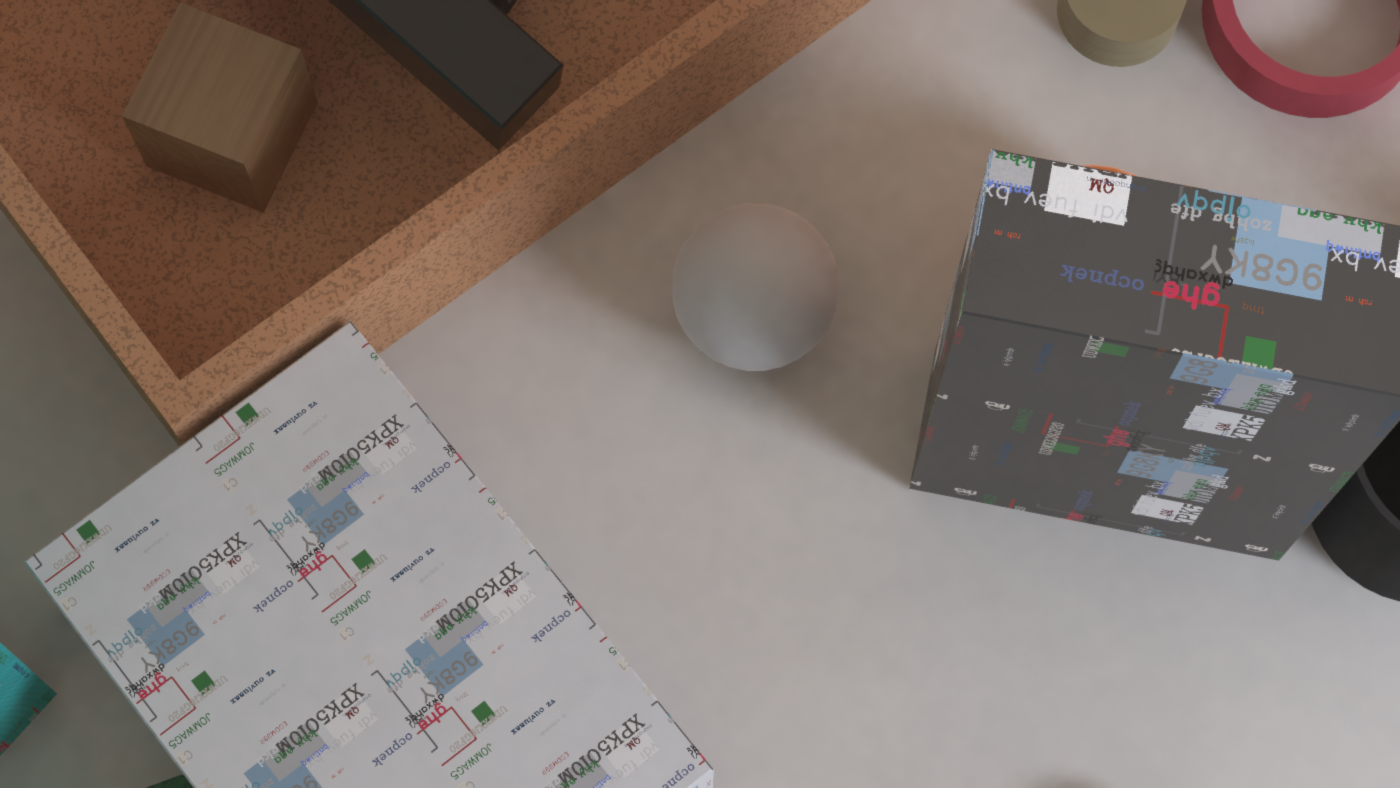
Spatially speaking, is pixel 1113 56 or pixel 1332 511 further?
pixel 1113 56

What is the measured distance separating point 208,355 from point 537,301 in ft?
0.443

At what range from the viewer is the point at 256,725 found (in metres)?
1.011

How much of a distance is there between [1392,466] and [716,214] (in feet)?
0.951

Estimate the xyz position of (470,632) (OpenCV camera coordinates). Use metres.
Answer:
(-0.085, 0.088, 1.022)

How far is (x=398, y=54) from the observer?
110.0 cm

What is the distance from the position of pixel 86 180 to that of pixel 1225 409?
1.598 feet

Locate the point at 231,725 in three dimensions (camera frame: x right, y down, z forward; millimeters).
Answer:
(-172, 121, 1011)

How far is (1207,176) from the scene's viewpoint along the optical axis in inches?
45.25

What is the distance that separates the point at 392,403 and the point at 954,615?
238 mm

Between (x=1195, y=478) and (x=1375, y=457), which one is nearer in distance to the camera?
(x=1195, y=478)

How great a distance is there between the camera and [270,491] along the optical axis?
1.038 meters

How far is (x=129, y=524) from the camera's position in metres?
1.033

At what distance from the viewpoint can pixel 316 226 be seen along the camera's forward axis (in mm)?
1137

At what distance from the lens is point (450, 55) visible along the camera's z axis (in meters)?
1.082

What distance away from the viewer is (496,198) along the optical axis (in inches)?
42.06
